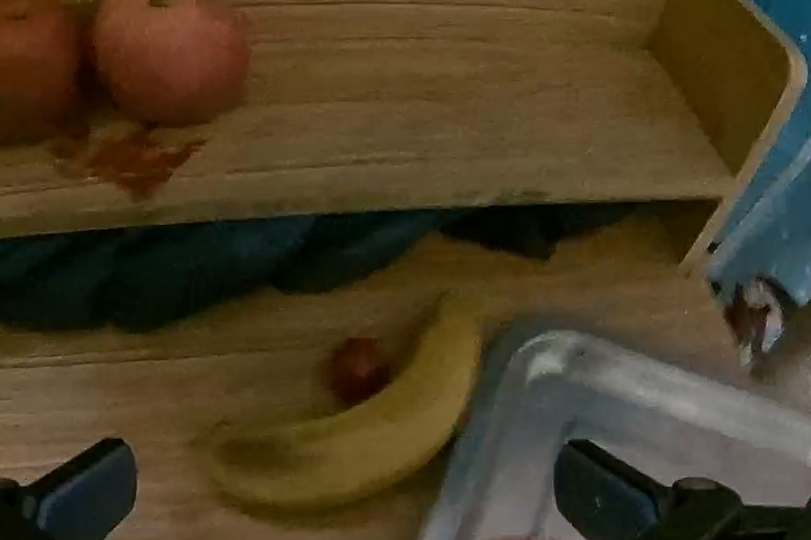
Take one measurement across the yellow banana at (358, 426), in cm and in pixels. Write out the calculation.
Actual size: about 10.7 cm
Edges: (235, 499), (480, 355)
Size in the image = sqrt((480 - 235)^2 + (499 - 355)^2) = 284 px
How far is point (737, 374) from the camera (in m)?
0.27
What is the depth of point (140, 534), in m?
0.23
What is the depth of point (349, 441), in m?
0.23
